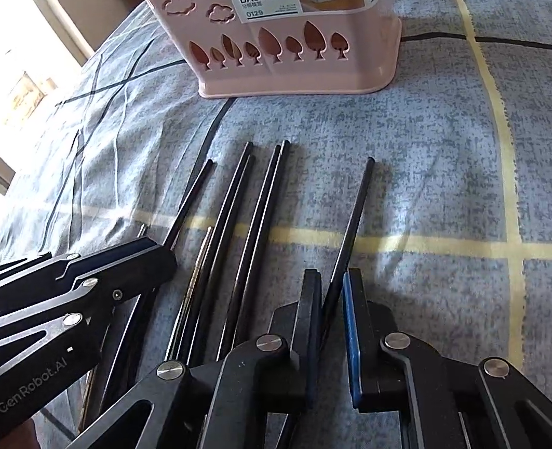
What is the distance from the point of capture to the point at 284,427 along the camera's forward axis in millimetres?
108

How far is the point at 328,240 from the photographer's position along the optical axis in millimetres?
138

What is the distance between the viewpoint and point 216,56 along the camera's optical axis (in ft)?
0.636

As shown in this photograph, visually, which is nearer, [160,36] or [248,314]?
[248,314]

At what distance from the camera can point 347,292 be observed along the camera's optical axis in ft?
0.352

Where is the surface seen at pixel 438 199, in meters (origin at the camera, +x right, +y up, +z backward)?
(0.070, 0.010, -0.125)

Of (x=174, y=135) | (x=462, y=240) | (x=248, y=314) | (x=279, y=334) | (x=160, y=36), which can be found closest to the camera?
(x=279, y=334)

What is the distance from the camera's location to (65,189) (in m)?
0.246

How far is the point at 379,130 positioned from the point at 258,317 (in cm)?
10.9

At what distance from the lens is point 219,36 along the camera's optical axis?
0.566ft

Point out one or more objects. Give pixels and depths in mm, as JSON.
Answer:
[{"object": "single black chopstick", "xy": [358, 210], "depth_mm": 139}]

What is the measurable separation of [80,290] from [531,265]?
0.184 metres

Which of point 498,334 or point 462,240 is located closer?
point 498,334

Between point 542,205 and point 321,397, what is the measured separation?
0.407ft

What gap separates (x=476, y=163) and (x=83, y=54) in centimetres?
160.6

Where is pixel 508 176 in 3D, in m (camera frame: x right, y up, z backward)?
(0.104, 0.020, -0.115)

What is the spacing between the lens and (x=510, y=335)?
91 mm

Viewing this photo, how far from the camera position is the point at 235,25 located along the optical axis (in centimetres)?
16.0
